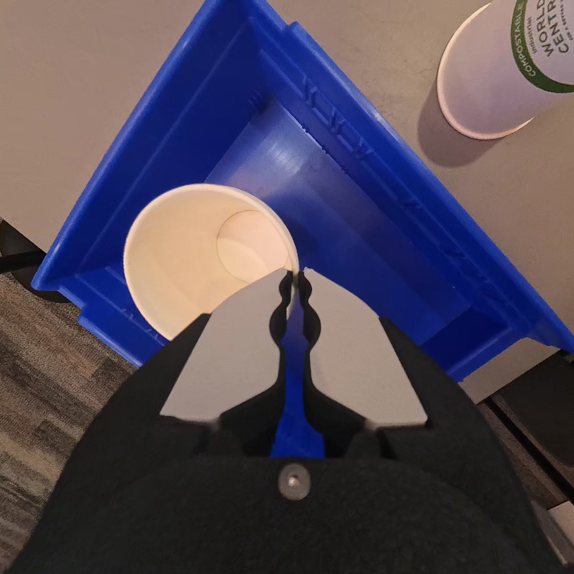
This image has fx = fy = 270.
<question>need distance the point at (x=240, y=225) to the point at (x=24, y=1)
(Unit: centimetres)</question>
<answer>Roughly 26.0 centimetres.</answer>
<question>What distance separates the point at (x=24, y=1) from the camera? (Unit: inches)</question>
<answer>8.9 inches from the camera.</answer>
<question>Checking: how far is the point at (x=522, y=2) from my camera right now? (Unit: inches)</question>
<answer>I'd say 5.4 inches.</answer>
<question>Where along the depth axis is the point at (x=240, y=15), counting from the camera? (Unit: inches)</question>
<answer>It's roughly 5.7 inches from the lens.</answer>
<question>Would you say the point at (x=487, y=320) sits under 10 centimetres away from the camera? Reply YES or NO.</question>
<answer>NO.</answer>
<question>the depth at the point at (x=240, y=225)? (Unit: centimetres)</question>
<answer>17.4 centimetres, roughly.</answer>
